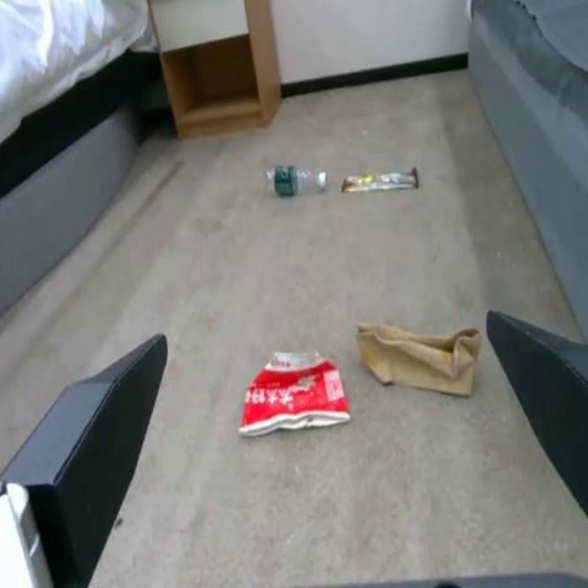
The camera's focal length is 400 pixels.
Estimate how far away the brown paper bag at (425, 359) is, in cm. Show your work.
Actual span ≈ 17.1 cm
Opposite edges: (360, 357), (476, 362)
Apparent span = √((476 - 360)² + (362 - 357)²) = 116 px
Distance from the camera = focal length × actual span / apparent span = 400 × 17.1 / 116 = 59.0 cm
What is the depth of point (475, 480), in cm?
50.2
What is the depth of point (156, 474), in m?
0.594
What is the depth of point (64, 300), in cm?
98.6
